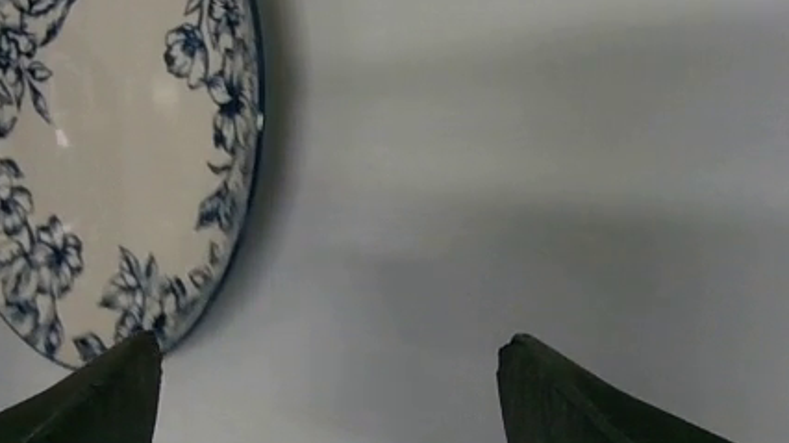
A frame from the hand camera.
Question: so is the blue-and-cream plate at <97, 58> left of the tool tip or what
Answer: yes

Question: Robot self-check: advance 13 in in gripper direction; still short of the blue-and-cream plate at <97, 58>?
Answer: no

